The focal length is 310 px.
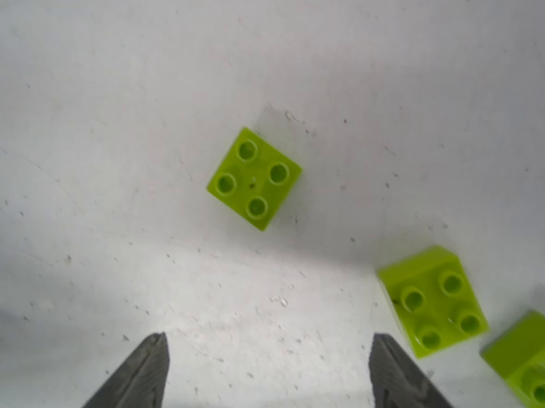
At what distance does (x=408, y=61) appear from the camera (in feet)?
0.46

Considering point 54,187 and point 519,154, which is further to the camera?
point 54,187

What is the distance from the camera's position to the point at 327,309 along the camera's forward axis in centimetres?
15.5

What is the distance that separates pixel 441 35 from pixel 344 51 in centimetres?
4.5

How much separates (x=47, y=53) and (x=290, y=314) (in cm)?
17.8

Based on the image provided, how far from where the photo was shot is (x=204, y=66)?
15.0cm

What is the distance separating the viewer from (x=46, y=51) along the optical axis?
15.7cm

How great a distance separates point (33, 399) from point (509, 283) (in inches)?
9.66

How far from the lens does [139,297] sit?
16.4cm

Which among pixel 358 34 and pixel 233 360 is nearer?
pixel 358 34

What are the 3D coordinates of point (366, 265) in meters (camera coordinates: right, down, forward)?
(0.045, 0.027, 0.151)

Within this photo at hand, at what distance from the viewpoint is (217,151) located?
0.15 meters

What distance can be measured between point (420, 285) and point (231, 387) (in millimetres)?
102

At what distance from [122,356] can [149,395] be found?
97 mm

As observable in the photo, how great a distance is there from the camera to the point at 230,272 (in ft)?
0.52

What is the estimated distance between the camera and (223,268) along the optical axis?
158 mm

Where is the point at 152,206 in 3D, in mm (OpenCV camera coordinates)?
(-61, 1, 159)

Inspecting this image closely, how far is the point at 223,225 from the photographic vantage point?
157 mm

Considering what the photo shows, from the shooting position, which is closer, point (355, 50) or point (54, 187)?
point (355, 50)

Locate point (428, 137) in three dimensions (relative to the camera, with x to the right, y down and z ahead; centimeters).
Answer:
(7.3, -2.9, 14.3)

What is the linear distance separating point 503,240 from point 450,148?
0.149 ft
